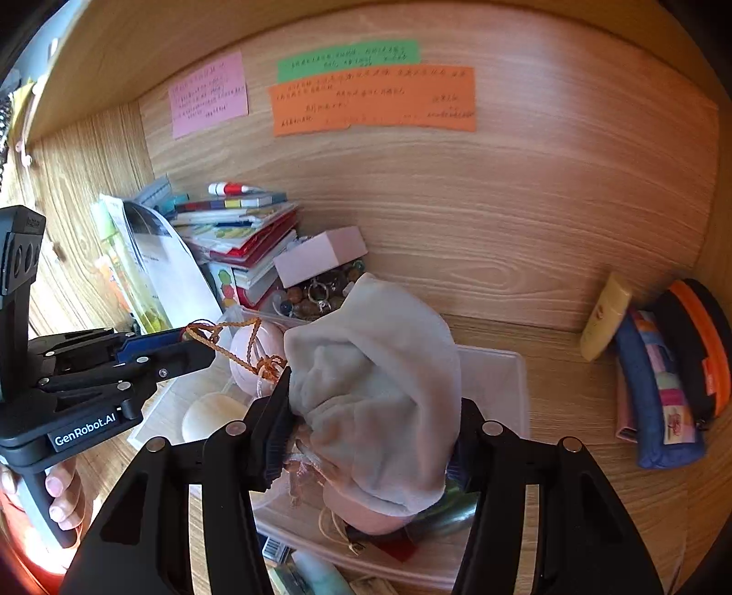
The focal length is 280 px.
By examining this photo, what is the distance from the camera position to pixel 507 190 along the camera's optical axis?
0.227 metres

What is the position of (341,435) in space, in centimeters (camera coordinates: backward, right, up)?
(-8.5, -0.7, -4.3)

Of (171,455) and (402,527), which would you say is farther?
(402,527)

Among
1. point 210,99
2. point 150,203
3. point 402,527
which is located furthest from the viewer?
point 150,203

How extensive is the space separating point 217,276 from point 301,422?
22.5 cm

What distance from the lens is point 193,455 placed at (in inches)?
2.69

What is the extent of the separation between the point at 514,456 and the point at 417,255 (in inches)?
10.20

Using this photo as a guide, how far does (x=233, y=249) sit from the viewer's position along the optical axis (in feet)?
0.742

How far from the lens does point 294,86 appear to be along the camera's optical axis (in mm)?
219

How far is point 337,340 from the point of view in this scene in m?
0.102

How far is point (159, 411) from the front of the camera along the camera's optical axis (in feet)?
0.789

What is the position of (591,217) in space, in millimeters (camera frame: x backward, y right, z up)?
(-204, 230, 87)

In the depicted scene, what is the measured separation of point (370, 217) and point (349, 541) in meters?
0.297

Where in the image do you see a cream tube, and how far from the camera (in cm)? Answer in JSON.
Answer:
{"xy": [603, 320], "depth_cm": 21.3}

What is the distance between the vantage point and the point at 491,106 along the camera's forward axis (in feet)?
0.602

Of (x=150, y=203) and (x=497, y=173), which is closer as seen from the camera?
(x=497, y=173)

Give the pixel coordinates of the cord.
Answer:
[268,368]

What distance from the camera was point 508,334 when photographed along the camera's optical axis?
296mm

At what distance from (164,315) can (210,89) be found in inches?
11.80
